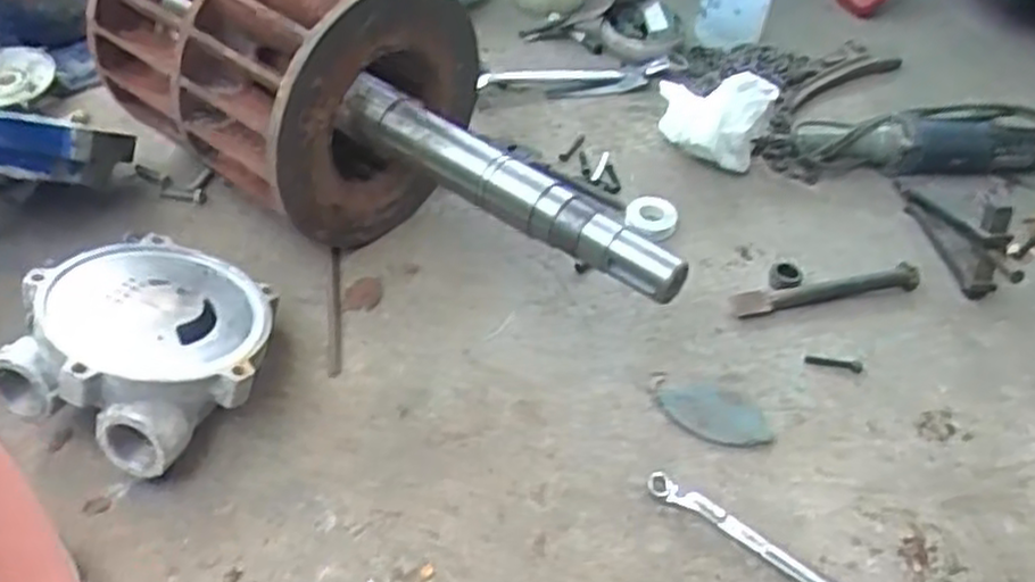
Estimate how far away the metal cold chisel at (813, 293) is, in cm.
96.6
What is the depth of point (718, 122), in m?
1.088
